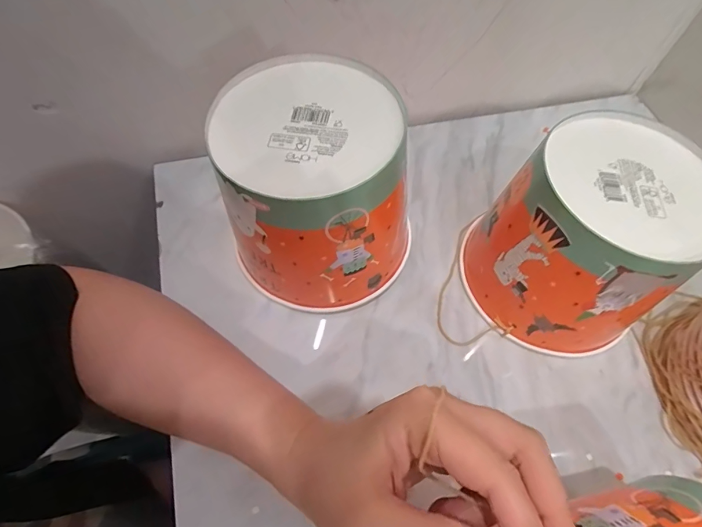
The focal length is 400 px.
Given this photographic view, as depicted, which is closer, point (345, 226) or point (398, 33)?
point (345, 226)

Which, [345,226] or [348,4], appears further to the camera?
[348,4]

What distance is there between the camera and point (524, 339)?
0.338 metres

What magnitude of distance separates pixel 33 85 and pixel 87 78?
4.3cm

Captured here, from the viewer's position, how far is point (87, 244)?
0.475 m

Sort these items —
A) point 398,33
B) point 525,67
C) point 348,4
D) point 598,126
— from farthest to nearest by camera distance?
point 525,67
point 398,33
point 348,4
point 598,126

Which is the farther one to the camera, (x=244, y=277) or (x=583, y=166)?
(x=244, y=277)

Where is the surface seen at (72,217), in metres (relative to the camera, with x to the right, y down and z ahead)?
(-0.307, -0.051, 0.457)

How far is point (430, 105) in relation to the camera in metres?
0.461

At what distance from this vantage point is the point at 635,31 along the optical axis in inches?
17.26

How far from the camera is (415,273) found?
0.375m

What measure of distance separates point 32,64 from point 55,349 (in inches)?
9.55

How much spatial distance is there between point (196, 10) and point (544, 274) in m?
0.344

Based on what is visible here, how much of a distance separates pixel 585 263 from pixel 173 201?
36.6 centimetres

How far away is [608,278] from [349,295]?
0.612 ft

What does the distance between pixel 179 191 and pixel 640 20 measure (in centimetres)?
52.4

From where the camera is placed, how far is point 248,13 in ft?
1.132

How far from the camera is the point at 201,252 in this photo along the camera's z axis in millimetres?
381

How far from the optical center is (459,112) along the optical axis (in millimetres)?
482

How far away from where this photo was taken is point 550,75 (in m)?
0.469

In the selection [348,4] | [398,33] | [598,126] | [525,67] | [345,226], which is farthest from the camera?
[525,67]

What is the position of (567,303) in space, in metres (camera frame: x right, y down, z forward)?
(0.157, 0.029, 0.286)

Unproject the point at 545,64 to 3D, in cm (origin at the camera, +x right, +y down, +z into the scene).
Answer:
(22.2, -22.6, 45.4)
